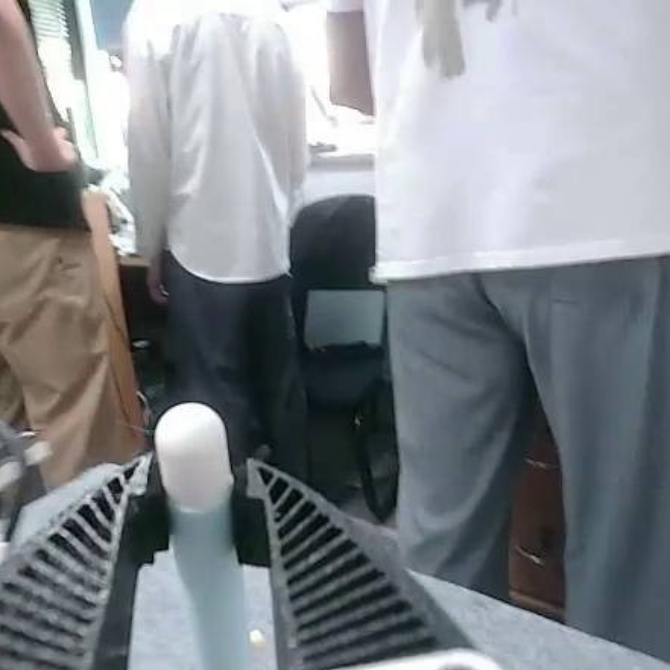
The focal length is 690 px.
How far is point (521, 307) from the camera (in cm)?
65.0
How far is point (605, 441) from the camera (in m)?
0.636
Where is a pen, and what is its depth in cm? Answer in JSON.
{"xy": [208, 606], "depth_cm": 14.0}
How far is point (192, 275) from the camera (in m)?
1.211
